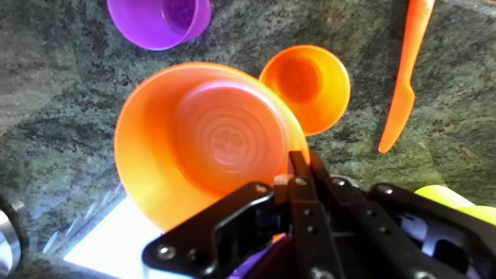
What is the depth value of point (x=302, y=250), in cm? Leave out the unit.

7.7

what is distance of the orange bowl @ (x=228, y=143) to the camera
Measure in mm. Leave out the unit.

203

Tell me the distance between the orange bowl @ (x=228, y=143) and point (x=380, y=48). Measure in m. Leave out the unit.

0.202

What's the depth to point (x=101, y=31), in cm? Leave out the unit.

32.5

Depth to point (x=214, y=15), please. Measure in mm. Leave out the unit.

305

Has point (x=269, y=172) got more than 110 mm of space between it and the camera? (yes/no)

yes

